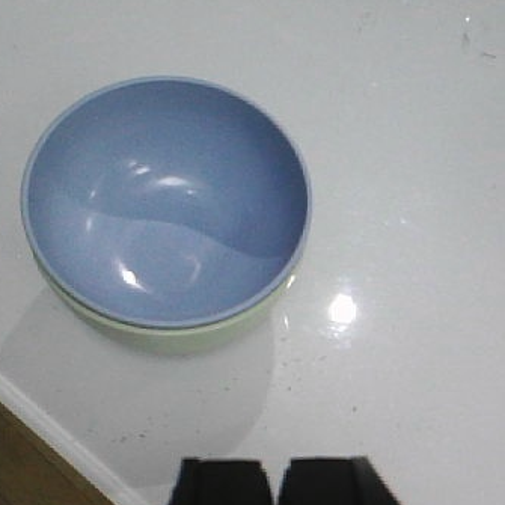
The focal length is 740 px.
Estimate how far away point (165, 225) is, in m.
0.41
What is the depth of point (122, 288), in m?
0.39
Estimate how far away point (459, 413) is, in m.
0.38
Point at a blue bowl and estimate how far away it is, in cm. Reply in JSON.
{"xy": [168, 196], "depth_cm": 40.7}
